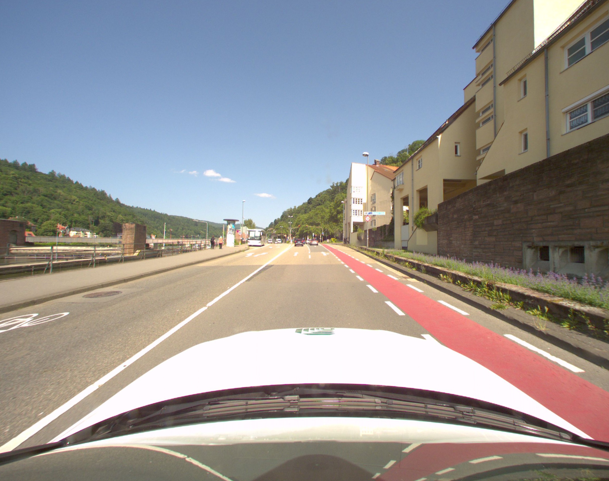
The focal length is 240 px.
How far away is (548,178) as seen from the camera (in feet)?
25.2

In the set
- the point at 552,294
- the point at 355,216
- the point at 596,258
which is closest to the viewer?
the point at 552,294

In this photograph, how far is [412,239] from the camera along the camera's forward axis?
2184 cm

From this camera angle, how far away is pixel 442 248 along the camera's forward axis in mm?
15771

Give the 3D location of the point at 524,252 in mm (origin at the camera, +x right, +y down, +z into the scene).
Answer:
(8128, 445, 8683)

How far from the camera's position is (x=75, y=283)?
8.03 meters

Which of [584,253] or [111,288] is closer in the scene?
[584,253]

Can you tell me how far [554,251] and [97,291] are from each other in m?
14.5

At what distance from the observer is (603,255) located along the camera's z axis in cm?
633

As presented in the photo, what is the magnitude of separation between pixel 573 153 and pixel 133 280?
1552 centimetres

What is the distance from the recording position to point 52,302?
20.8ft

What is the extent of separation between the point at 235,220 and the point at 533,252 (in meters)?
35.9

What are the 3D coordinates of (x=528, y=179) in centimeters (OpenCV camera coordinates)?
(814, -220, 850)

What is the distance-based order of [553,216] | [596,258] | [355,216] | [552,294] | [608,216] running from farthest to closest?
[355,216] > [553,216] > [596,258] > [608,216] > [552,294]

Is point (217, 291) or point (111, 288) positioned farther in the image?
point (111, 288)

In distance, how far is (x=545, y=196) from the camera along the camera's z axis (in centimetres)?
782

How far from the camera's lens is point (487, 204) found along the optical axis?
10618 mm

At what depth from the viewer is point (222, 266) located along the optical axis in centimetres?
1442

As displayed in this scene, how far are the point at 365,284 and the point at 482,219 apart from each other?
24.7 feet

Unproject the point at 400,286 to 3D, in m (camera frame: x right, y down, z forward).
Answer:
(2.93, 1.39, 7.28)

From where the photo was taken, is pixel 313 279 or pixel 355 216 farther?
pixel 355 216

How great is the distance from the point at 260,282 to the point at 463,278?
244 inches

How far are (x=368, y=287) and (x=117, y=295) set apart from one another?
725cm
